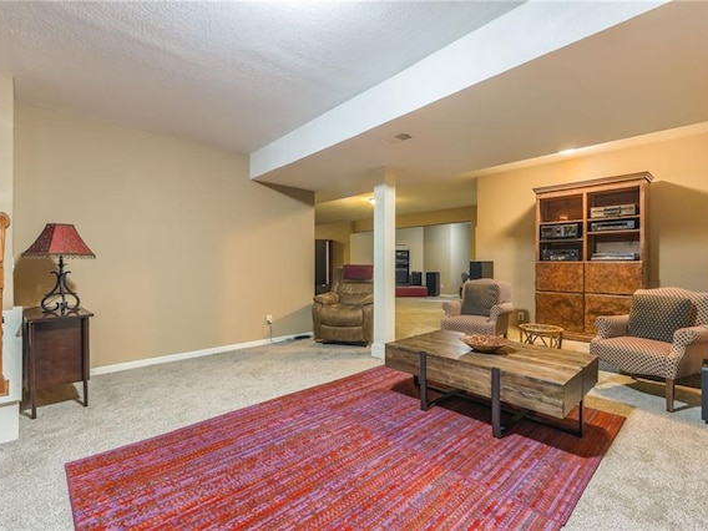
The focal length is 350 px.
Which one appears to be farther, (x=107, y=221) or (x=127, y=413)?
(x=107, y=221)

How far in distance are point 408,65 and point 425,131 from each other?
562 millimetres

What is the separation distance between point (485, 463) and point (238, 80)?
10.0 feet

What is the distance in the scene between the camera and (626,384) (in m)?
3.06

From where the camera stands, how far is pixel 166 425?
94.0 inches

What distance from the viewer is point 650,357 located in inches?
101

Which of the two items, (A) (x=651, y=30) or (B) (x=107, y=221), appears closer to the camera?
(A) (x=651, y=30)

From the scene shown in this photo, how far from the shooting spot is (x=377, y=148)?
335 centimetres

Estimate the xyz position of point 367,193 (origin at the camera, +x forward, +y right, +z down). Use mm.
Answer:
(6145, 237, -1252)

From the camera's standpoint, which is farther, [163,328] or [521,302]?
[521,302]

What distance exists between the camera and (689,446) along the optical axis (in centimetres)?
200

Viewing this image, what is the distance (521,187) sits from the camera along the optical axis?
5353mm

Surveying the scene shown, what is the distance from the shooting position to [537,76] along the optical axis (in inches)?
79.3

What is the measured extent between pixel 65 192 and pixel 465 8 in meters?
3.71

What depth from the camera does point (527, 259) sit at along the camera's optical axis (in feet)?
17.5

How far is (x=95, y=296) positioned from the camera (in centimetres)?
355

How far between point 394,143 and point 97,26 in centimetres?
220

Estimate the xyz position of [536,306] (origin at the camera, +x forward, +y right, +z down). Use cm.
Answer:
(492, 259, 57)

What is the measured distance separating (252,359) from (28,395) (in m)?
1.84

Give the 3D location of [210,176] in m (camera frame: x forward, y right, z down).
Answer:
(4.30, -1.73, -1.08)

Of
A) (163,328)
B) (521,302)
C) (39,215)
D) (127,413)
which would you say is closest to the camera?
(127,413)

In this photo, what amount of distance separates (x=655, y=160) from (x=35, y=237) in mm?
6750

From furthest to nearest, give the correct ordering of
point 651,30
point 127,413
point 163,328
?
1. point 163,328
2. point 127,413
3. point 651,30
